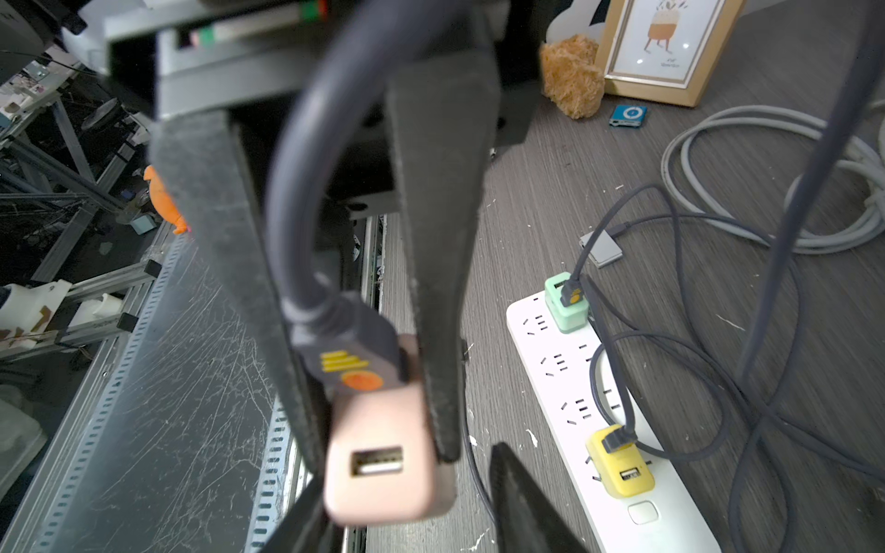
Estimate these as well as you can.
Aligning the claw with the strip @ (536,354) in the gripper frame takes 109 mm right and 115 mm down.
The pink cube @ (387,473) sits 29 mm from the gripper's fingertips.
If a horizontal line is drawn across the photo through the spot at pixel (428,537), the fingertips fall above it.
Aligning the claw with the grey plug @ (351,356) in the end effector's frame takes 16 mm left and 45 mm up.
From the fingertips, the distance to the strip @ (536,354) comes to 245 mm.
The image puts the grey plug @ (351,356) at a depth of 66 mm.
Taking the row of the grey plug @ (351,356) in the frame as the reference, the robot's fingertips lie below it.
